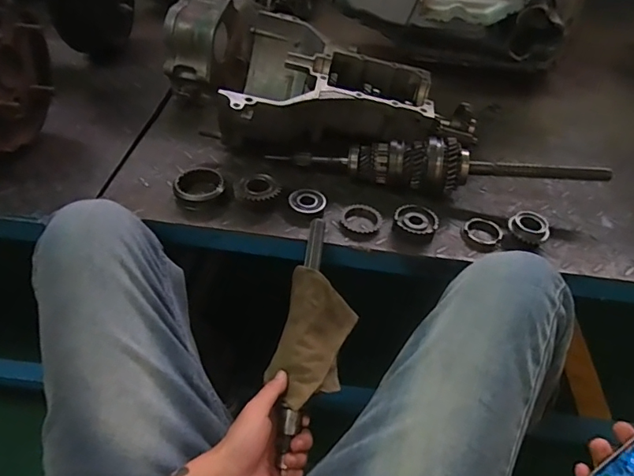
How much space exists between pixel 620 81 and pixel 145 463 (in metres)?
1.210

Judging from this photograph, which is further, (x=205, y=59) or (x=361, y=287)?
(x=361, y=287)

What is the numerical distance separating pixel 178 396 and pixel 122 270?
0.145 m

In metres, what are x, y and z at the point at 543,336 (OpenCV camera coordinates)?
(0.232, 0.101, 0.480)

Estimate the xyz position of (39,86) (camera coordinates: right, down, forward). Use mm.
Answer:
(-404, -221, 682)

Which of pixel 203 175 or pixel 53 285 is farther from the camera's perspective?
pixel 203 175

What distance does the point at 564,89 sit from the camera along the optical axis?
1000mm

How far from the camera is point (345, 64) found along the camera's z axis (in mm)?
745

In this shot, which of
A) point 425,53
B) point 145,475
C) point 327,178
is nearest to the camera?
point 145,475

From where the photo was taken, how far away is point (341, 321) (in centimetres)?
57.2

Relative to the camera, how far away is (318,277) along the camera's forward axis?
0.564m

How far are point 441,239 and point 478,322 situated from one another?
16.4 centimetres

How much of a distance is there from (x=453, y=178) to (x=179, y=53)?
49.2 cm

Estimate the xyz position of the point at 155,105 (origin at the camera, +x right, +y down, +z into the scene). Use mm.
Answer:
(-275, -227, 800)

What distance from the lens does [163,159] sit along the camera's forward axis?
685 millimetres

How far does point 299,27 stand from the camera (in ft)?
2.634

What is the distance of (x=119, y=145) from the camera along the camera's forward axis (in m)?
0.717

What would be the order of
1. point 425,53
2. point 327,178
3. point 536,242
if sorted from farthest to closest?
1. point 425,53
2. point 327,178
3. point 536,242

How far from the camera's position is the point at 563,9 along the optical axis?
0.865 m

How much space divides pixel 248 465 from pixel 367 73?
59.3 centimetres

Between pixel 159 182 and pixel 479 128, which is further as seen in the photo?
pixel 479 128

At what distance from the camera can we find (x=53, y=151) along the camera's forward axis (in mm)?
728

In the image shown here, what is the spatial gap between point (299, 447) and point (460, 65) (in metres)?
0.864
